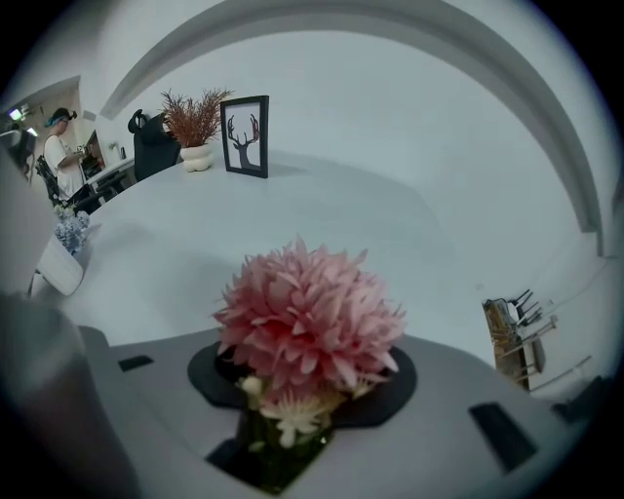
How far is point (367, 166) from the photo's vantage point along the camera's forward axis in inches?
21.67

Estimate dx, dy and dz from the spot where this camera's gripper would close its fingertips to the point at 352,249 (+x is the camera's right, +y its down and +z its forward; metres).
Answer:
(0.077, -0.054, 0.110)

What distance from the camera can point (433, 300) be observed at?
16.6 centimetres

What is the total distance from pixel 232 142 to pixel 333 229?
367 mm

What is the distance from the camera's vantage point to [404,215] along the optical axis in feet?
1.073

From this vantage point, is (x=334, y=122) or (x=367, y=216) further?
(x=334, y=122)

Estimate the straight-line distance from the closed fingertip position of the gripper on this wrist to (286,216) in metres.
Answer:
0.185

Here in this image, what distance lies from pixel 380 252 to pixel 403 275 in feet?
0.160

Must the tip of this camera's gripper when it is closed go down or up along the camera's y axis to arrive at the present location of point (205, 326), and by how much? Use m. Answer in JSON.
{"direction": "down", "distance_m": 0.020}

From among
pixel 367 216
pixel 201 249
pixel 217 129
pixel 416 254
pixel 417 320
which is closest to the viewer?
pixel 417 320

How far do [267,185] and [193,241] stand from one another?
220 millimetres

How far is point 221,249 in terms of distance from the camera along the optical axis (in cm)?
18.3

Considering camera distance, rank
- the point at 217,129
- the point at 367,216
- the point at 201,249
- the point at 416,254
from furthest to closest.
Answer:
the point at 217,129, the point at 367,216, the point at 416,254, the point at 201,249

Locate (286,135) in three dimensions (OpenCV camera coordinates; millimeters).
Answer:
(-88, -501, 553)

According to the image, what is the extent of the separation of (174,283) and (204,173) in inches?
15.52

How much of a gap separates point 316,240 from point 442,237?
0.334m

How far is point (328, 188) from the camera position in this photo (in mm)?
366

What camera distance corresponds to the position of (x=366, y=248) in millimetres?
222

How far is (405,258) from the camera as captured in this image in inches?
8.58

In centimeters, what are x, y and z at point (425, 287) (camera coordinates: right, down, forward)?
(17.9, 5.6, 18.2)

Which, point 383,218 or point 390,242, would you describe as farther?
point 383,218

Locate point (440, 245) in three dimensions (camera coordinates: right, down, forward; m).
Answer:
(0.302, -0.010, 0.265)

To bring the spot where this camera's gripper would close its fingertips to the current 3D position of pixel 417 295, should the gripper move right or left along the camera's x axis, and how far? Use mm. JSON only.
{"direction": "right", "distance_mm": 161}

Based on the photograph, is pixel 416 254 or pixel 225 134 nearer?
pixel 416 254

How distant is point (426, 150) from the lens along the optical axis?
42.3 centimetres

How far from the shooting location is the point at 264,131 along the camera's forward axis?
0.281m

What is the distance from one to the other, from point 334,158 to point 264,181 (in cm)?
38.3
